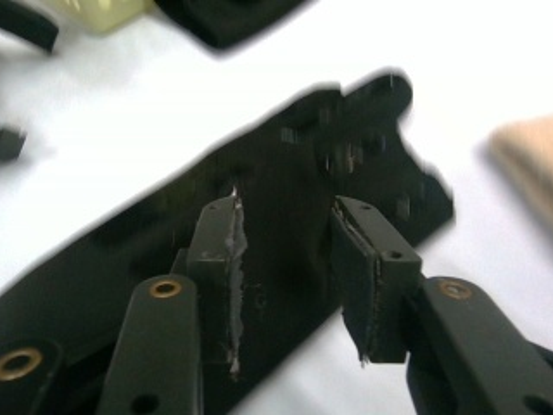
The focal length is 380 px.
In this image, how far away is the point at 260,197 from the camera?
0.556 ft

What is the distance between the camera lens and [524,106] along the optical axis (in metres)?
0.204

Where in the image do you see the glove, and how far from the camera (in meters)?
(104, 260), 0.158 meters

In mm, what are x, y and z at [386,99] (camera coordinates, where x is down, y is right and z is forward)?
(-58, 58, 203)

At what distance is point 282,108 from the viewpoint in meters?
0.208

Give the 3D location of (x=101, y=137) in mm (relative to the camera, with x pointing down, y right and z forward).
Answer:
(-40, -100, 207)

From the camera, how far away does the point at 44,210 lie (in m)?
0.182

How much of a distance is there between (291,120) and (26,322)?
0.486 ft

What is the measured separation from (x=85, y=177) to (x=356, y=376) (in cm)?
16.0

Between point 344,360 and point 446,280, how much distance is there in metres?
0.078

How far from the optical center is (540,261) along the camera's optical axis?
156 mm

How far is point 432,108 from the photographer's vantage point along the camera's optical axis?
205 mm

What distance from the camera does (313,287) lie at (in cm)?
14.4

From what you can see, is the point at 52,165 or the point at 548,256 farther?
the point at 52,165

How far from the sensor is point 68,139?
0.679 ft

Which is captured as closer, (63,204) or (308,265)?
(308,265)

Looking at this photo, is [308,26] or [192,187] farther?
[308,26]

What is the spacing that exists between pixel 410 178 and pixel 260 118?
86 millimetres
